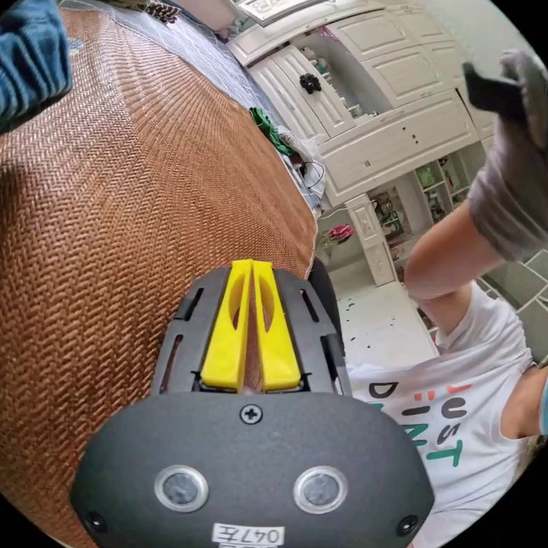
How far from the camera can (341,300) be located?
2245 millimetres

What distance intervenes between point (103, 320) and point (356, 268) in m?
2.71

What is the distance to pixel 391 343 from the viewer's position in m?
1.31

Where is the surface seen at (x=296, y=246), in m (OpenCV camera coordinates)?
(0.061, -0.073, 0.528)

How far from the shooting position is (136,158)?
0.13 meters

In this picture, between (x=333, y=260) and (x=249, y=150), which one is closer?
(x=249, y=150)

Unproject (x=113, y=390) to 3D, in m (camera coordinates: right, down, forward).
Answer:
(-0.082, 0.063, 0.071)

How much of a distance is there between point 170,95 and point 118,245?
34.6 cm

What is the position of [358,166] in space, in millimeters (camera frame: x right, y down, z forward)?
(831, -998, 1622)

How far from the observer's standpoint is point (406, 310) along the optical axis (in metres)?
1.54

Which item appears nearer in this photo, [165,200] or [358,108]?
[165,200]

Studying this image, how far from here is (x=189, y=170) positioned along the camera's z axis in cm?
20.9

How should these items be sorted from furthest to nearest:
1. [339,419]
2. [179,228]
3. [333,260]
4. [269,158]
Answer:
[333,260], [269,158], [179,228], [339,419]

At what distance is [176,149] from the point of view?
0.647 ft

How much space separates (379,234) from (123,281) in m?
2.08

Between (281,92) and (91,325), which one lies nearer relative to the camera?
(91,325)

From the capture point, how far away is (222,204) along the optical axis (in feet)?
0.82

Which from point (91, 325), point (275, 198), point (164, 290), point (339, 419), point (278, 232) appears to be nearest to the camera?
point (339, 419)

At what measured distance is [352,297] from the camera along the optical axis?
7.159 feet

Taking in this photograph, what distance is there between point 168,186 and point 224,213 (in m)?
0.09

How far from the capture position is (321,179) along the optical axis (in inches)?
60.84

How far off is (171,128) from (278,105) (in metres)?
1.99

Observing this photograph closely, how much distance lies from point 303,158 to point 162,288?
1.53 metres
